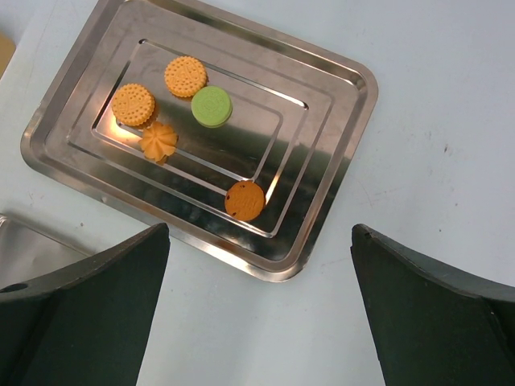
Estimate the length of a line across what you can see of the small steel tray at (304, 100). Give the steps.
Real size ≈ 34.5 cm
Endpoints: (63, 63), (338, 183)
Size in pixels = √((338 - 63)² + (183 - 63)²) = 300 px
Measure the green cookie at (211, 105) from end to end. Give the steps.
Real size ≈ 4.7 cm
Endpoints: (199, 90), (225, 122)
Size in pixels = √((225 - 199)² + (122 - 90)²) = 41 px
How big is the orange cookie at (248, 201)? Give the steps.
Real size ≈ 4.2 cm
Endpoints: (224, 201), (264, 201)
Size in pixels = 264 - 224 = 40 px
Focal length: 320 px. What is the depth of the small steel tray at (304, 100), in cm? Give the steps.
Distance = focal length · real size / size in pixels = 320 · 34.5 / 300 = 36.8 cm
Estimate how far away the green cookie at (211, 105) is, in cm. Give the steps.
Distance = focal length · real size / size in pixels = 320 · 4.7 / 41 = 36.7 cm
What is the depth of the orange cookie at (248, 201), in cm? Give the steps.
Distance = focal length · real size / size in pixels = 320 · 4.2 / 40 = 33.6 cm
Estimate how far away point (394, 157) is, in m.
0.341
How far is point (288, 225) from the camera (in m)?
0.334
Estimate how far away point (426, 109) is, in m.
0.347
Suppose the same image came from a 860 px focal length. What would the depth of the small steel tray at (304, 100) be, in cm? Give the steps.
Distance = focal length · real size / size in pixels = 860 · 34.5 / 300 = 98.9 cm
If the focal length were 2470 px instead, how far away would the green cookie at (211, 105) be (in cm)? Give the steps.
Distance = focal length · real size / size in pixels = 2470 · 4.7 / 41 = 283.1 cm
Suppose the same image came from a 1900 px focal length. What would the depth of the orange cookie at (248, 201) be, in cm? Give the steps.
Distance = focal length · real size / size in pixels = 1900 · 4.2 / 40 = 199.5 cm
